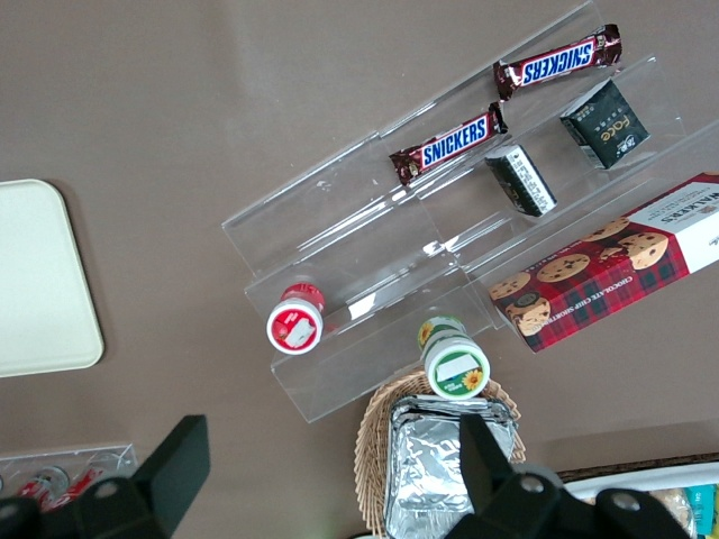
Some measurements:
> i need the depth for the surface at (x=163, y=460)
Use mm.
116 mm.
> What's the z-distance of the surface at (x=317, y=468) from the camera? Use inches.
25.6 in.
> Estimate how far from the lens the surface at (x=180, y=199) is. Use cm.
55.2 cm.
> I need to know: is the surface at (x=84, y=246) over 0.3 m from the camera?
Yes.
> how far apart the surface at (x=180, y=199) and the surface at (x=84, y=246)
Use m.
0.139 m.
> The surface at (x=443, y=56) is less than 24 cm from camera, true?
No.
